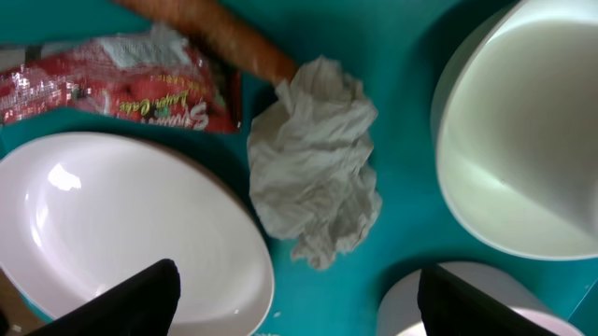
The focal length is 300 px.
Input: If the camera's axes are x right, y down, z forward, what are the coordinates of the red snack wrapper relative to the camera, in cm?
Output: [-7.6, -4.1, 13.7]
